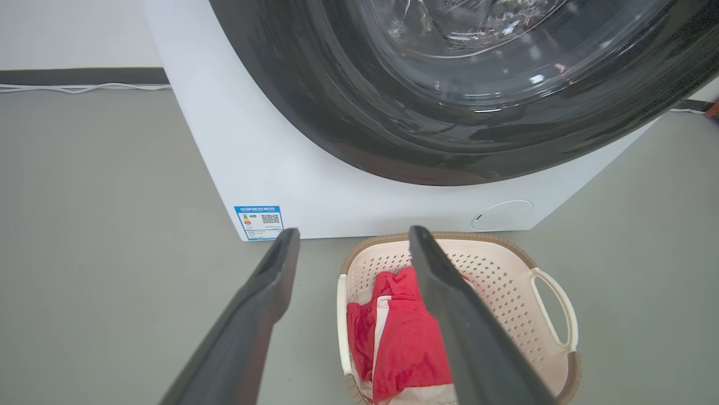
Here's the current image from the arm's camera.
Looking at the basket seen at (494, 264) and pixel (342, 175), the one further back is the basket seen at (494, 264).
Taking depth into account, pixel (78, 85) and pixel (429, 207) are 111.2 centimeters apart.
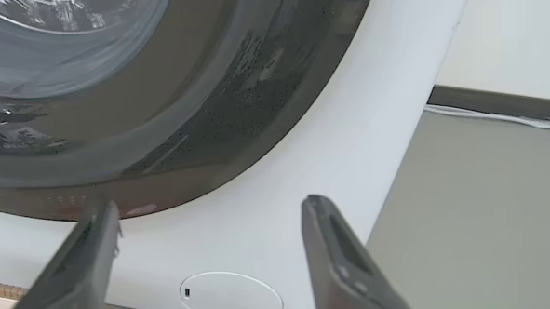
Looking at pixel (265, 305) and pixel (44, 113), the one further back is pixel (265, 305).
Taking depth into account, pixel (151, 163) and pixel (58, 196) are 9.4 centimeters apart.
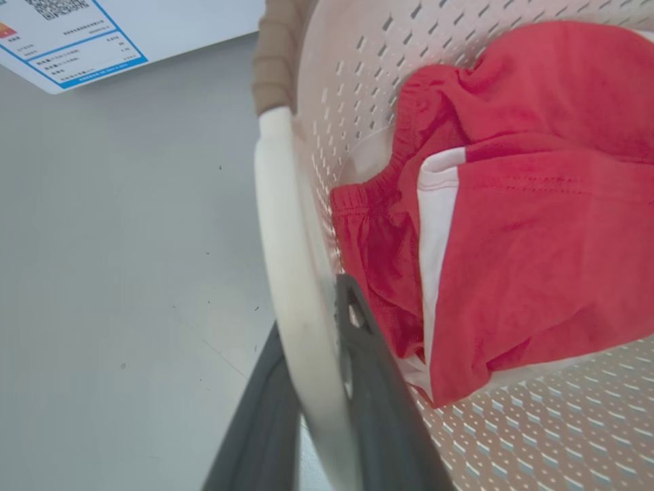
Looking at pixel (208, 397) and pixel (48, 41), the one further back is pixel (208, 397).
Taking depth into account, pixel (48, 41) and pixel (590, 324) are 32.4 centimeters apart.
